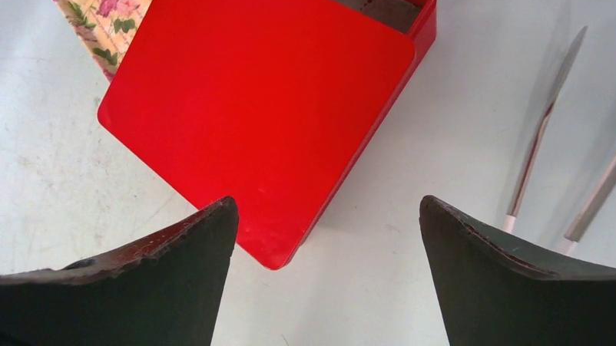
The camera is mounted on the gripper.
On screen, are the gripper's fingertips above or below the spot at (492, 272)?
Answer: Above.
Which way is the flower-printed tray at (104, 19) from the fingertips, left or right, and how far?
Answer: 11.4 inches to the left.
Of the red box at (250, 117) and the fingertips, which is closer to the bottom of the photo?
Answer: The fingertips.
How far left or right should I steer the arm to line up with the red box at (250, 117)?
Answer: 2.4 inches to the left.
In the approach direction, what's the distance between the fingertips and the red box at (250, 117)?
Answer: 4.4 inches.
